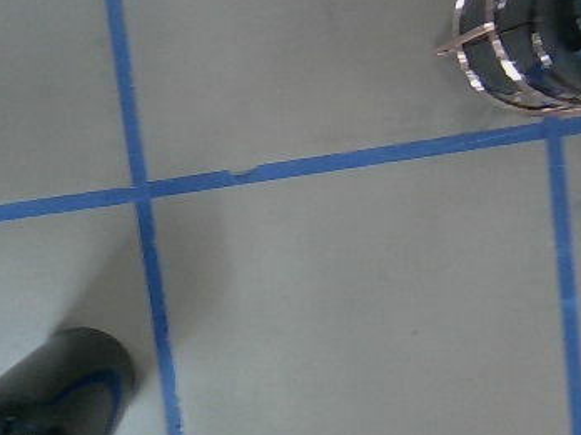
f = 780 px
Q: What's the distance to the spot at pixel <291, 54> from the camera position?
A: 45.6 cm
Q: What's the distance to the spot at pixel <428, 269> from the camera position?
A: 47.1 cm
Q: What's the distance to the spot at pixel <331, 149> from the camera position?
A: 46.2 cm
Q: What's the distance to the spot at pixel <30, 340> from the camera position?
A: 46.5 cm
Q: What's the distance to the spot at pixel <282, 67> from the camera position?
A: 45.7 cm
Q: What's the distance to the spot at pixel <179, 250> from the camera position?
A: 46.4 cm
